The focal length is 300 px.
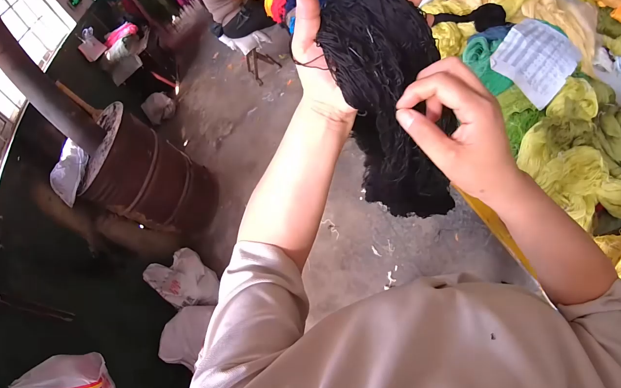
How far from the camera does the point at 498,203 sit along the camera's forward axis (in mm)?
223

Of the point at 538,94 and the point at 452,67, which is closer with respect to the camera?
the point at 452,67

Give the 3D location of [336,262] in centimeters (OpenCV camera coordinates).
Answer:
(12.8, 35.6, 153.5)

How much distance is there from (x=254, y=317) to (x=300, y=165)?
0.518ft

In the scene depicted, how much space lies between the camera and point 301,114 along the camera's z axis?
0.999ft

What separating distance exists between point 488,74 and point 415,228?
95.2 centimetres

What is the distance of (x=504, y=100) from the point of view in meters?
0.618

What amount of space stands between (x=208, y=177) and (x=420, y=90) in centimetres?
202.9

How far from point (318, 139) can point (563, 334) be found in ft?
0.998

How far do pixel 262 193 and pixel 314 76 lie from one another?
139 mm

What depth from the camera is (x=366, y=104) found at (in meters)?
0.274

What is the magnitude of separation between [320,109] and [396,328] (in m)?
0.219

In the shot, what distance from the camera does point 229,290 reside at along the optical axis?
300 millimetres

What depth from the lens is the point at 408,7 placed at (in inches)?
9.06

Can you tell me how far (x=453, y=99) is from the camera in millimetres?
203

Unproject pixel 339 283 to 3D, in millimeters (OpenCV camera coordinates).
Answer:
(132, 440, 1435)

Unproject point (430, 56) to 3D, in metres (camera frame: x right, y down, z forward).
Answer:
(0.112, -0.135, 0.254)

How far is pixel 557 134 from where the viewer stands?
1.756 ft

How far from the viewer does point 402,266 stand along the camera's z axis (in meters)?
1.393
